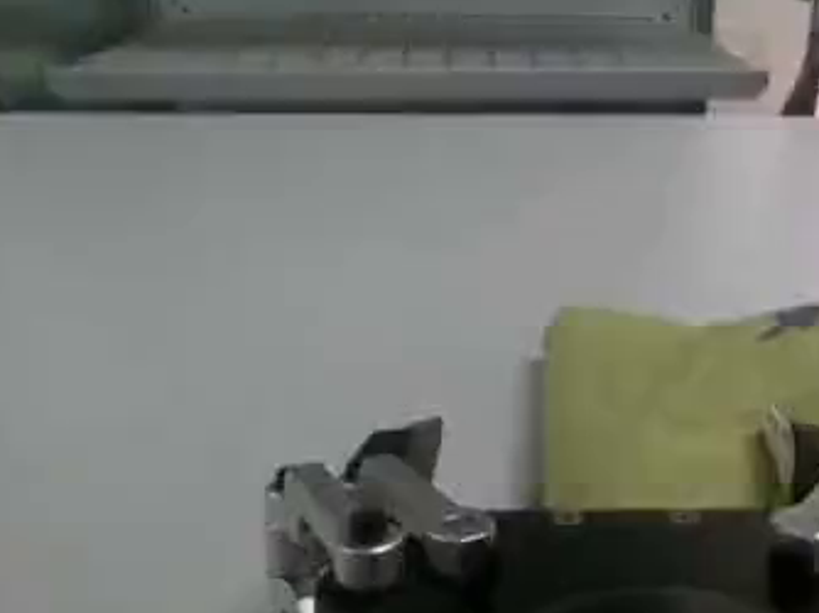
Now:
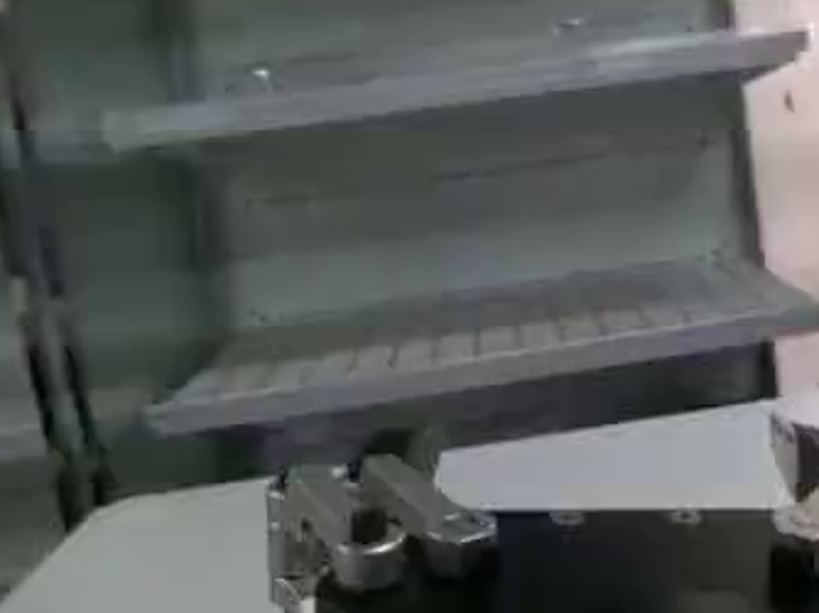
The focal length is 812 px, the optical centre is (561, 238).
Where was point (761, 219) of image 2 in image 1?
out of view
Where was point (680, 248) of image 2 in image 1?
[630, 6]
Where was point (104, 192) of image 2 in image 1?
out of view
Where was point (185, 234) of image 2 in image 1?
out of view
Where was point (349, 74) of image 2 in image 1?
out of view
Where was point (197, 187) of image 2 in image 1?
out of view
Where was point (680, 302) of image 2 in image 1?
[618, 53]
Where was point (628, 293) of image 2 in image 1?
[569, 38]
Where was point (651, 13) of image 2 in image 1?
out of view
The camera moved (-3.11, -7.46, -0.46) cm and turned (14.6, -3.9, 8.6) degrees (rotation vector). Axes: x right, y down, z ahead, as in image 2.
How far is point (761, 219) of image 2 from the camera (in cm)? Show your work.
Match in image 1: out of view, so can't triangulate
Depth by eye ≈ 142.3 cm
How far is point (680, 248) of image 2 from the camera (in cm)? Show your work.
Match in image 1: (630, 6)
Lens distortion: small
Corrected for the turn = (630, 6) rotated by (-14.6, 3.9, -8.6) degrees = (663, 206)
Parallax in y = 206 - 248 = -42 px
Pixels from centre = 206 - 238 = -32 px
Depth = (focal length × move down - pixels from centre × move ahead) / parallax = (812 × (-7.46) - (-32) × (-0.46)) / (-42) = (-6057.52 - 14.72) / (-42) = -6072.24 / (-42) = 144.6 cm
